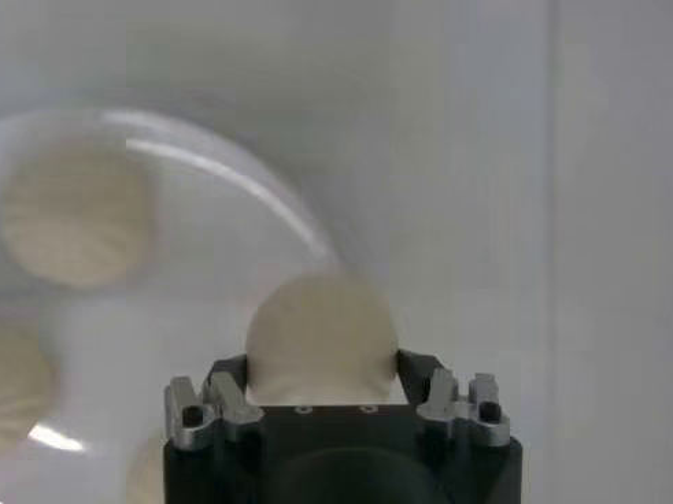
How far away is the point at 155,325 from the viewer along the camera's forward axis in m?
0.281

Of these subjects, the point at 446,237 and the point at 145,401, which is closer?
the point at 145,401

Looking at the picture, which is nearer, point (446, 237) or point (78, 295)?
point (78, 295)

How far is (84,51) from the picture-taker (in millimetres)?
275

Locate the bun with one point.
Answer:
(320, 336)

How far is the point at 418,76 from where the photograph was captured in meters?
0.352

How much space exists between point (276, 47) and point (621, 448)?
432 millimetres

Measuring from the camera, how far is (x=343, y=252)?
32.8cm

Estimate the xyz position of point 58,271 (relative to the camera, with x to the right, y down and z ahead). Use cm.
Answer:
(-16.8, 1.2, 26.0)

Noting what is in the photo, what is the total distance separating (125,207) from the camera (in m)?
0.271

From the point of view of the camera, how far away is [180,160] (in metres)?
0.276

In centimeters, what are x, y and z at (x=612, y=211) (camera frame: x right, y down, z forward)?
(23.4, -3.4, 40.1)

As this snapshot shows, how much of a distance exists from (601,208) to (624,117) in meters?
0.083

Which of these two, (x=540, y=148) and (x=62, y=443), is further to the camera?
(x=540, y=148)

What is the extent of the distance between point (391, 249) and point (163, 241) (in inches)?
6.39

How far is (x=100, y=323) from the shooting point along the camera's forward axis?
0.886ft

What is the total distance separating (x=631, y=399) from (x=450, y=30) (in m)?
0.345

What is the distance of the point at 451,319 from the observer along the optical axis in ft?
1.173
